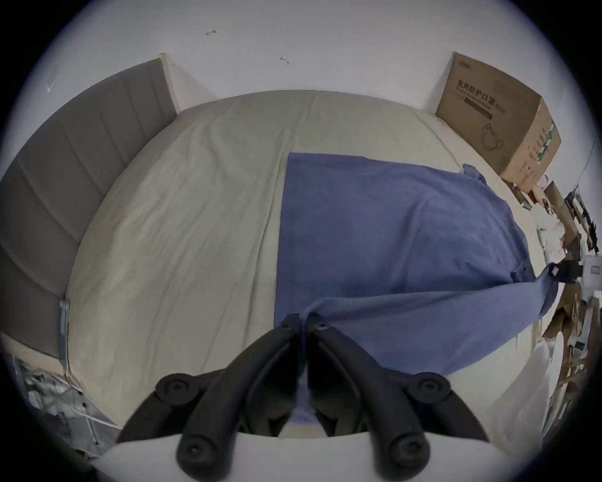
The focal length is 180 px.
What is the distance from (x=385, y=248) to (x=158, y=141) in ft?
2.47

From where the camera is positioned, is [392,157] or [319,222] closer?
[319,222]

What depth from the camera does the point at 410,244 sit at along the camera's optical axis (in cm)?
22.3

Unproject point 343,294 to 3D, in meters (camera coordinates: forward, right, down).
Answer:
(0.189, 0.047, 0.059)

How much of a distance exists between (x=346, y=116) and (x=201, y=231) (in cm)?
51.8

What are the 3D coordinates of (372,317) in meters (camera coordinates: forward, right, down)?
(0.176, 0.078, 0.083)

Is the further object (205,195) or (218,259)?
(205,195)

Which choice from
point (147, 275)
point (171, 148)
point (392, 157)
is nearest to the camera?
point (147, 275)

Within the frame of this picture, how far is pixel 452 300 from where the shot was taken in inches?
6.93

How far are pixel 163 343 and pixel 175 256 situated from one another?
0.12 m

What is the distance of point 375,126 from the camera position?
1.403 ft

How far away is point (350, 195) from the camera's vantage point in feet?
0.88

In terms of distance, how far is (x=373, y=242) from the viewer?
0.735 feet

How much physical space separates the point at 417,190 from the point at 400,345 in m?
0.27

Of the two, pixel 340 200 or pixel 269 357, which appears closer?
pixel 269 357

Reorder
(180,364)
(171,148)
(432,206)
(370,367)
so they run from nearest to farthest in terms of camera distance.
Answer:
(370,367) < (180,364) < (432,206) < (171,148)

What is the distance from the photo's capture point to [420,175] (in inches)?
12.19

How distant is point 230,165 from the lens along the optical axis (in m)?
0.31

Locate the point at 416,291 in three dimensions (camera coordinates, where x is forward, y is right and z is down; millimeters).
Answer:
(186, 142, 62)

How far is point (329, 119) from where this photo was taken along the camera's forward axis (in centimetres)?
43.6

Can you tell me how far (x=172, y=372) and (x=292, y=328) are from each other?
0.19m

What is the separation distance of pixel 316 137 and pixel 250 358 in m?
0.42

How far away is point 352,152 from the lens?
13.24 inches
